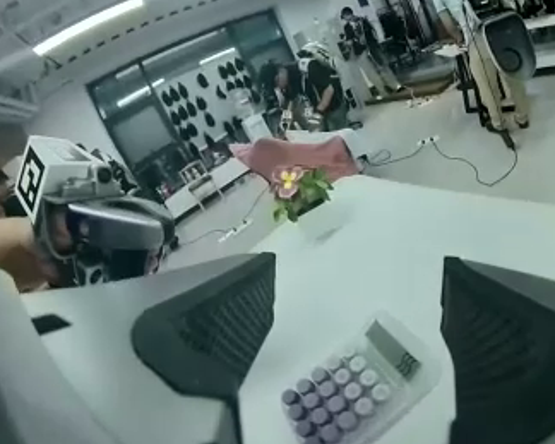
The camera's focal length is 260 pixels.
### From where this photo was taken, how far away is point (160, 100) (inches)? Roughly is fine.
157 inches.

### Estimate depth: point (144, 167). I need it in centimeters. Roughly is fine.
425 centimeters.

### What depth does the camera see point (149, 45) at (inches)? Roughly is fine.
138 inches.

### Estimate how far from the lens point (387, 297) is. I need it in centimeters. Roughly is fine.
32 centimeters.

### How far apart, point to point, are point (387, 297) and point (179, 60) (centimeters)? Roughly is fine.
478 centimeters.

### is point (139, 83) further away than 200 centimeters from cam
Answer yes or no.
Yes.

